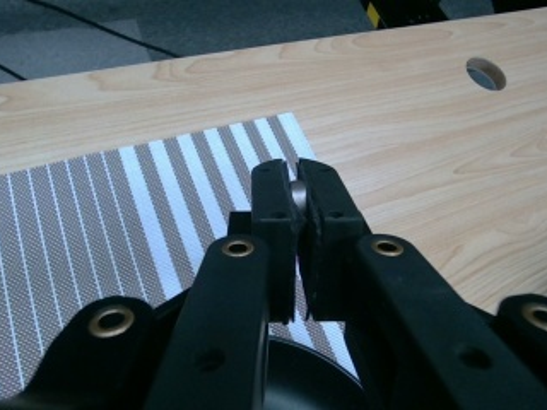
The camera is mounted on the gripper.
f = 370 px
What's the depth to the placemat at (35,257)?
From the lens, the placemat at (35,257) is about 23.7 cm away.

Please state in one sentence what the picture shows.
The picture shows a black gripper positioned above a wooden table on which a striped mat has been laid.

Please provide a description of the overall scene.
A black robotic gripper extends over a light wooden table, with its jaws close together around a small, rounded, silvery object. A striped grey and white mat lies on the table beneath it, and part of a dark, rounded object is visible at the bottom. Beyond the table, a grey floor and a dark cable can be seen.

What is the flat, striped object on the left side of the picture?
It is a woven-looking placemat.

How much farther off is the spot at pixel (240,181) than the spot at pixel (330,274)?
How much farther the spot at pixel (240,181) is than the spot at pixel (330,274) from the camera: 20.4 cm.

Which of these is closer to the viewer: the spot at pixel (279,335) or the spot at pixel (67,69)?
The nearer to the camera, of the spot at pixel (279,335) and the spot at pixel (67,69), is the spot at pixel (279,335).

